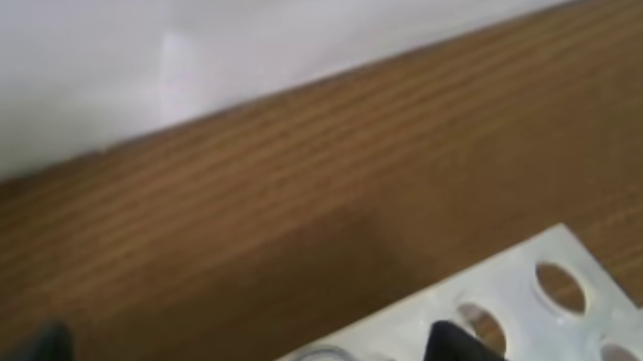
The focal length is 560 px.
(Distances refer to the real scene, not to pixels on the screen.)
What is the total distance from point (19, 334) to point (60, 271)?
3.0cm

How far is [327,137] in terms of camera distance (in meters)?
0.298

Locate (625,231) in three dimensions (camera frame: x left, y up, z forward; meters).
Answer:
(-0.149, -0.025, 0.299)

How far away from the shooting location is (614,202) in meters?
0.310

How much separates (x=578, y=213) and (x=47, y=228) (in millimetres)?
260

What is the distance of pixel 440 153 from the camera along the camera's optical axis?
0.307m

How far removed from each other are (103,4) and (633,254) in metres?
0.271

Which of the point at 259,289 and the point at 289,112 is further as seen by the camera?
the point at 289,112

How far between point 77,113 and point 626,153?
29.4cm

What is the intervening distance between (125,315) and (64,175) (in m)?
0.078

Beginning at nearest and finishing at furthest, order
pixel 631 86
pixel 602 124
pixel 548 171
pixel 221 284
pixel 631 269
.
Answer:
1. pixel 221 284
2. pixel 631 269
3. pixel 548 171
4. pixel 602 124
5. pixel 631 86

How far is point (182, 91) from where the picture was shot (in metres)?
0.265

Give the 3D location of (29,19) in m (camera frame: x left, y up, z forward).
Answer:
(0.109, 0.060, 0.191)

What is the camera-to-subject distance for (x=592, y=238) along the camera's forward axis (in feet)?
0.962

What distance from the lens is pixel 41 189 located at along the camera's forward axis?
0.801 feet

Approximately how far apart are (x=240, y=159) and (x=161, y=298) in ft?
0.269

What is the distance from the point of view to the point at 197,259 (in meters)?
0.241

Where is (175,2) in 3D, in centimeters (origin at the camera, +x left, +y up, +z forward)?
(6.2, 7.5, 22.3)

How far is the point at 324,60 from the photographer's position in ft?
1.019

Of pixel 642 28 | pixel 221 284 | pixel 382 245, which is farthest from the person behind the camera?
pixel 642 28

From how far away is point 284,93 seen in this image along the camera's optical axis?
0.310m

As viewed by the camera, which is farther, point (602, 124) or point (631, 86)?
point (631, 86)

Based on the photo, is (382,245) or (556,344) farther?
(382,245)
